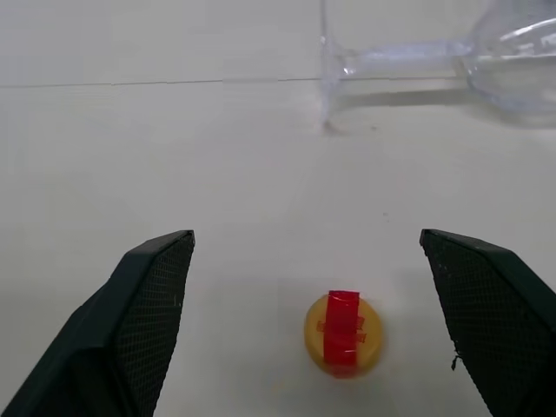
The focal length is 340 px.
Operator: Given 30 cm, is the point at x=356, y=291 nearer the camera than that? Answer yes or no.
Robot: yes
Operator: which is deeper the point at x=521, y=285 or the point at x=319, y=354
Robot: the point at x=319, y=354
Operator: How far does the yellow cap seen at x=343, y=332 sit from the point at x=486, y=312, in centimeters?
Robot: 6.3 cm
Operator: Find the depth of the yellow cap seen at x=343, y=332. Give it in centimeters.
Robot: 12.8 cm
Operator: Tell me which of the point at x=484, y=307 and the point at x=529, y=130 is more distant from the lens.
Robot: the point at x=529, y=130
